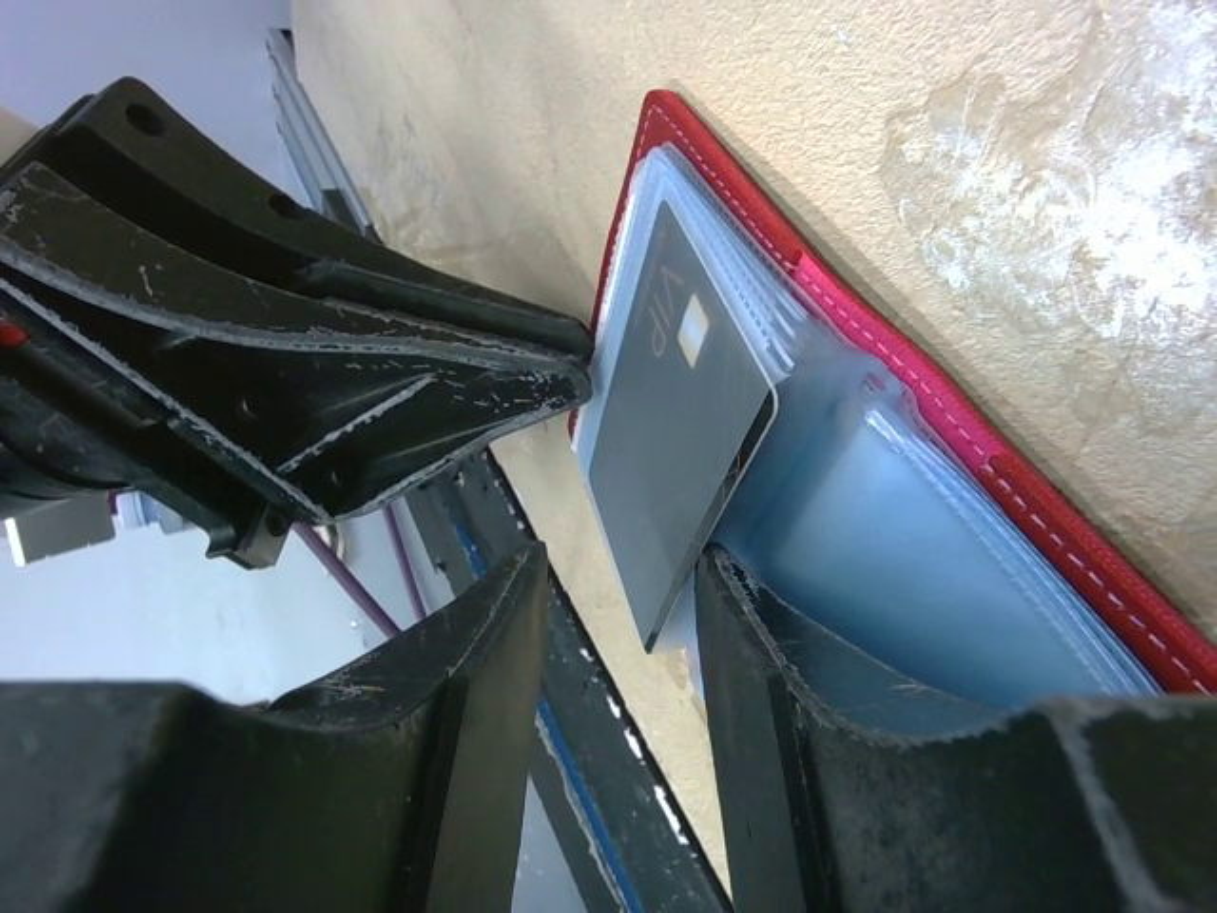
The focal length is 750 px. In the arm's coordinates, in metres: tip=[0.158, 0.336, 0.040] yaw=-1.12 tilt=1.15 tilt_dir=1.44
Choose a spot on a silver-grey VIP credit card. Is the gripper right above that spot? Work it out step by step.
Silver-grey VIP credit card: pixel (691, 404)
Where the gripper would land: (673, 544)
Error right in the image ≈ 0.005 m
Error up in the image ≈ 0.032 m
Image right, in the arm's axes = (cos(yaw), sin(yaw)) = (cos(-1.12), sin(-1.12)) = (0.436, -0.900)
Image up, in the arm's axes = (-sin(yaw), cos(yaw)) = (0.900, 0.436)
Move = error right * image right + error up * image up = 0.005 * (0.436, -0.900) + 0.032 * (0.900, 0.436) = (0.031, 0.009) m
Target = tip + move = (0.158, 0.336) + (0.031, 0.009) = (0.189, 0.345) m
Distance to move = sqrt(0.031^2 + 0.009^2) = 0.032 m
Lined up (within 0.02 m)? 0.032 >= 0.02, so no
